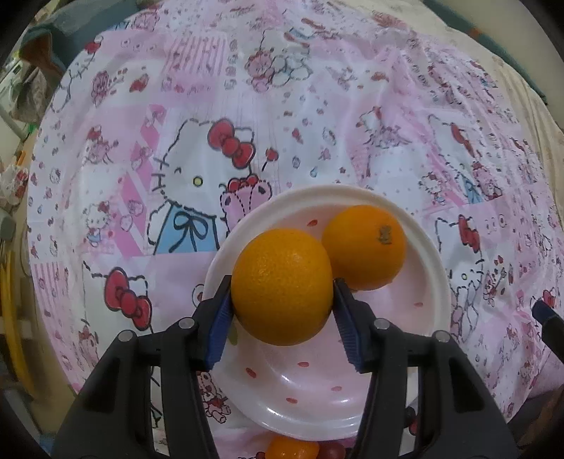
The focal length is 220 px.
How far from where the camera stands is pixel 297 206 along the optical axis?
162 millimetres

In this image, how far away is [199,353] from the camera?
62 mm

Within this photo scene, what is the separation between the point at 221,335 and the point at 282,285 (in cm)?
3.4

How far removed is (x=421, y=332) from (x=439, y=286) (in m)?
0.043

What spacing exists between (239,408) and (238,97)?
27.8 centimetres

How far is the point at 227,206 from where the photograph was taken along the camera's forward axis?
16.6cm

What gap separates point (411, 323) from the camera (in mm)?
152

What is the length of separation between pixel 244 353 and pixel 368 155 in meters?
0.203

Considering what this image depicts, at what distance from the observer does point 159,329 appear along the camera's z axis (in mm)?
125

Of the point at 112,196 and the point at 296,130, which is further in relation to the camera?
the point at 296,130

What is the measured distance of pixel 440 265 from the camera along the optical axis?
0.496 ft

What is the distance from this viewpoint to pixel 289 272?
0.089 m

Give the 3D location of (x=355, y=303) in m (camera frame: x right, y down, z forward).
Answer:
(0.033, 0.035, 0.090)

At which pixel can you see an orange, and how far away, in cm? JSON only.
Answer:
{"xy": [282, 286], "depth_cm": 8.7}

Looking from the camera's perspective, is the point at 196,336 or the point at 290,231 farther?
the point at 290,231

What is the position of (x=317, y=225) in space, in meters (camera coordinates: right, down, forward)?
(0.026, -0.001, 0.170)

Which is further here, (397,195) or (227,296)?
(397,195)

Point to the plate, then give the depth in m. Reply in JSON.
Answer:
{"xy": [437, 282], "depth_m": 0.150}

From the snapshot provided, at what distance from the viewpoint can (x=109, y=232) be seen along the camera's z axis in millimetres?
129
